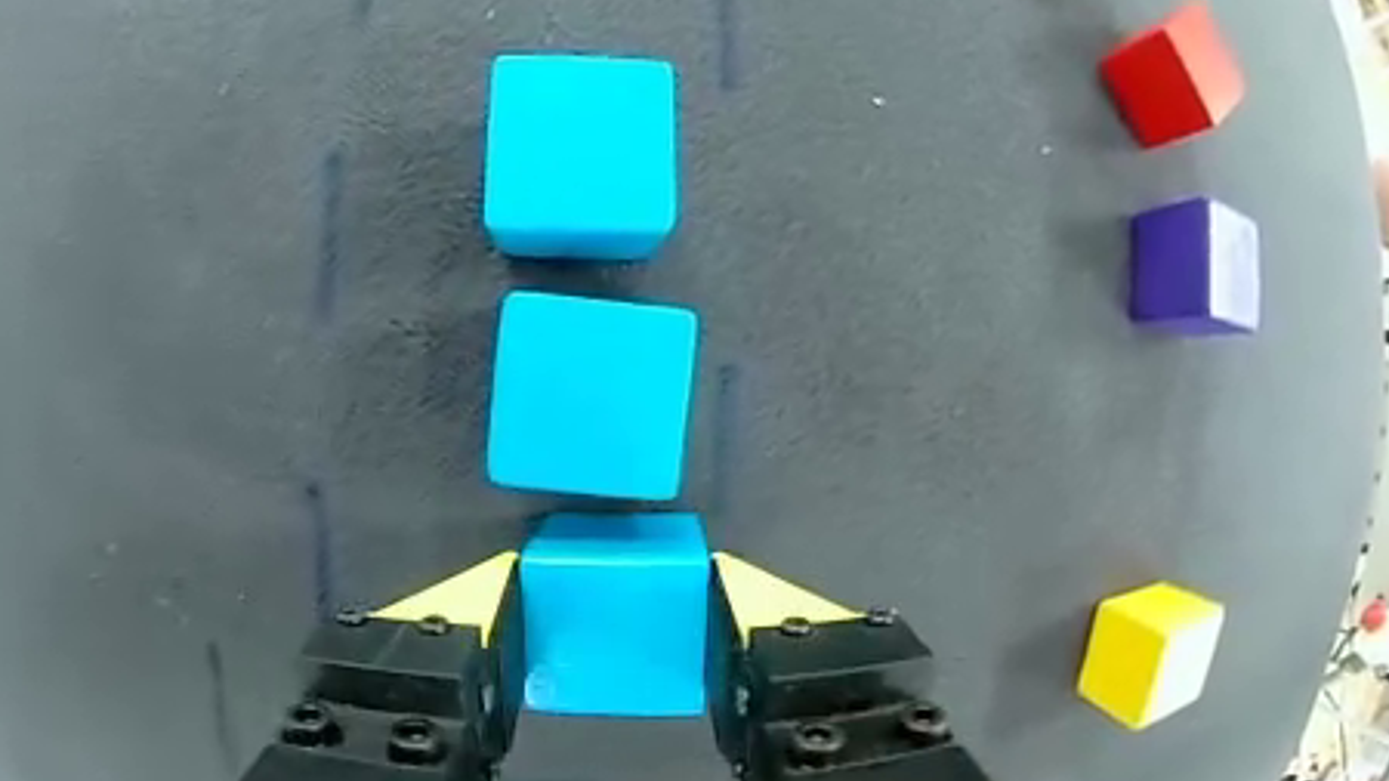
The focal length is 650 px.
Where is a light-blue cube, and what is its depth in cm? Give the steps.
Position in the image: (578, 125)
Endpoints: (489, 157), (674, 157)
Apparent span = 674 - 489 = 185 px
Actual span ≈ 2.9 cm
Distance = focal length × actual span / apparent span = 650 × 2.9 / 185 = 10.2 cm
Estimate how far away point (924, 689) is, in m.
0.062
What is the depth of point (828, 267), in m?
0.131
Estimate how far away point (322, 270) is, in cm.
12.6
